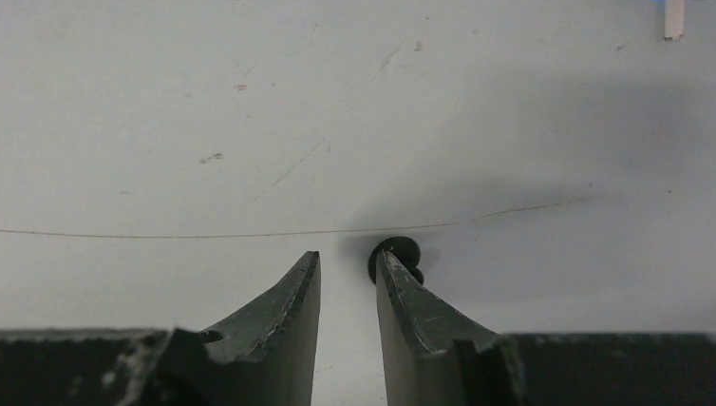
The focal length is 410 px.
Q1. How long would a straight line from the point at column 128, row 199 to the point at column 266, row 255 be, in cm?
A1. That's roughly 5.2 cm.

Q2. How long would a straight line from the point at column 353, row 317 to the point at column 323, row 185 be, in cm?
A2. That's roughly 6.2 cm.

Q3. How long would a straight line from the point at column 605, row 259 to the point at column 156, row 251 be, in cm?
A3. That's roughly 20.9 cm.

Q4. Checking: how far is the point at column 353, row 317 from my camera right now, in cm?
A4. Estimated at 17.8 cm.

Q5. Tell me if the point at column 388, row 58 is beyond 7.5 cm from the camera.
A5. Yes

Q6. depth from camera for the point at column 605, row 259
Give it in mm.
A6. 208 mm, roughly.

